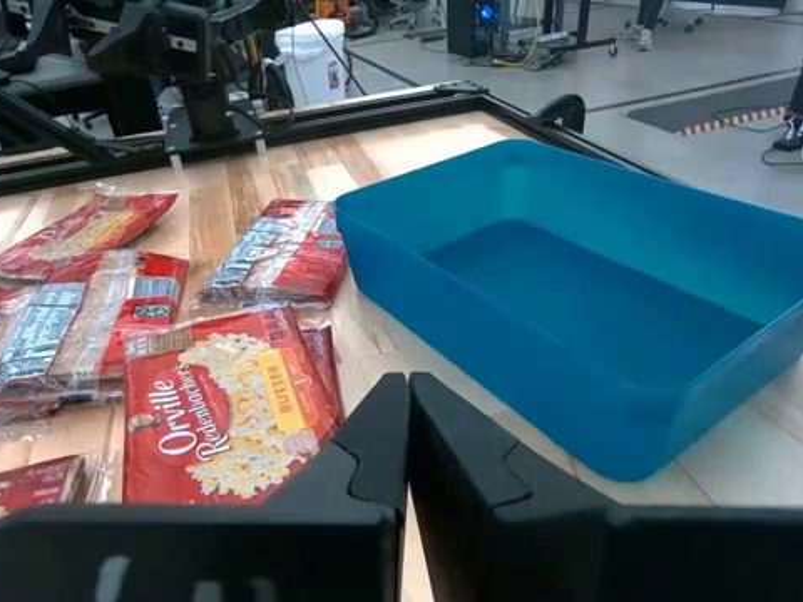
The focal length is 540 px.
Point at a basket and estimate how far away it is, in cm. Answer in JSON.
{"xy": [618, 318], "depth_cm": 34.1}
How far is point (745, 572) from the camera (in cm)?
3.3
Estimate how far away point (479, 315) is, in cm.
27.9
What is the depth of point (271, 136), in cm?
73.5
